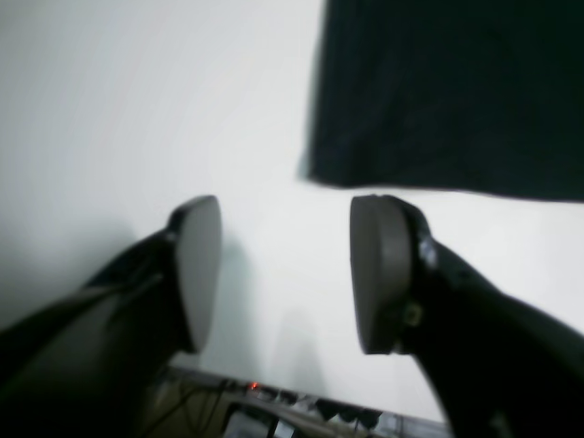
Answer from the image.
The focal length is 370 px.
Q1. Along the optical axis, what's the offset from the surface at 308,298 to the surface at 70,136?
Options: 4.7 in | 2.4 in | 18.6 in | 9.3 in
A1. 2.4 in

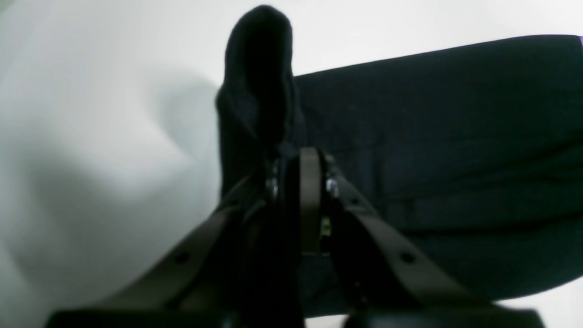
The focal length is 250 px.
Q2. Along the optical axis, what's the offset from the surface at 385,260 to the surface at 340,58?
Options: 5.7 in | 14.5 in | 9.1 in | 3.6 in
A2. 5.7 in

